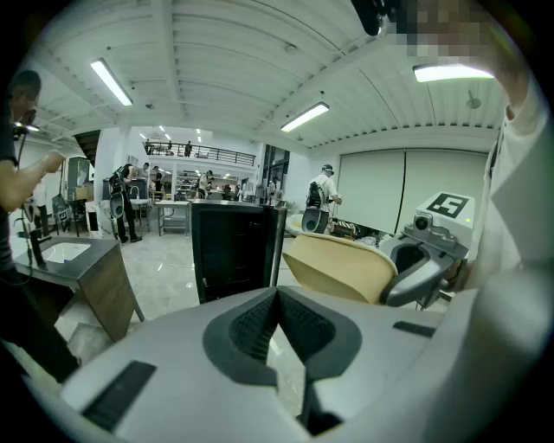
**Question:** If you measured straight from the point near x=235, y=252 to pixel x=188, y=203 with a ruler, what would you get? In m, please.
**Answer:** 2.84 m

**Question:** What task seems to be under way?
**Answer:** People seem to be working with hand-held grippers, perhaps to record demonstrations, but the exact task isn't clear.

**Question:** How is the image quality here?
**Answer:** Fisheye-distorted, slightly soft, dark corners

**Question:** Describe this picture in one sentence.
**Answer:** A wide fisheye view past a gripper's dark jaws shows a large, bright indoor space with a black box-like object, a cream curved object, desks and several people standing around.

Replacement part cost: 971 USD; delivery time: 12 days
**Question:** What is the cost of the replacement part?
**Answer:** The replacement part costs 971 USD.

